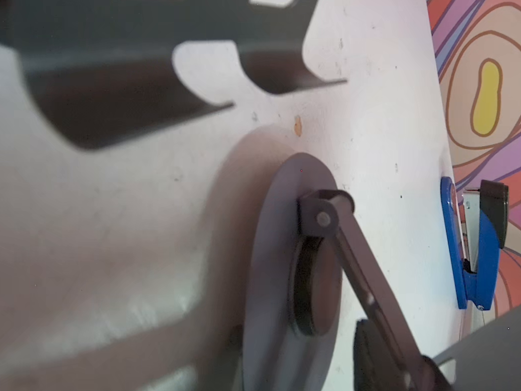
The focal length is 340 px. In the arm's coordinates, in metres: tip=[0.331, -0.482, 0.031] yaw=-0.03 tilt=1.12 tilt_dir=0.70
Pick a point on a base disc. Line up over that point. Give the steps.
Base disc: pixel (288, 359)
Spot straight below the gripper: (268, 342)
Error right in the image ≈ 0.012 m
Error up in the image ≈ -0.008 m
Image right, in the arm's axes = (cos(yaw), sin(yaw)) = (cos(-0.03), sin(-0.03)) = (1.000, -0.030)
Image up, in the arm's axes = (-sin(yaw), cos(yaw)) = (0.030, 1.000)
Move = error right · image right + error up · image up = 0.012 · (1.000, -0.030) + (-0.008) · (0.030, 1.000) = (0.012, -0.008) m
Goal = tip + move = (0.331, -0.482) + (0.012, -0.008) = (0.343, -0.490) m
Distance to move = √(0.012² + (-0.008)²) = 0.014 m
Lined up before moving (within 0.02 m)? 0.014 < 0.02, so yes
